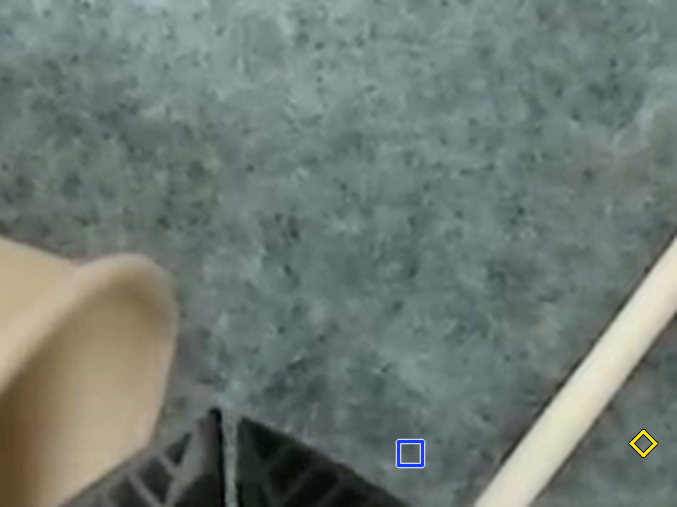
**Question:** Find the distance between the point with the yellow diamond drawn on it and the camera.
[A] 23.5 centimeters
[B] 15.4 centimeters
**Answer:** B

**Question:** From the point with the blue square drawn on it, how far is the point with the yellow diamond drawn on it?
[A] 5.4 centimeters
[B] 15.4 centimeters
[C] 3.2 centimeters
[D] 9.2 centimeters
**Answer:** C

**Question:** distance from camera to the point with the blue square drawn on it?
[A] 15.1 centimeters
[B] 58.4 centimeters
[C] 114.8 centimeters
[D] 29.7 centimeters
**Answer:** A

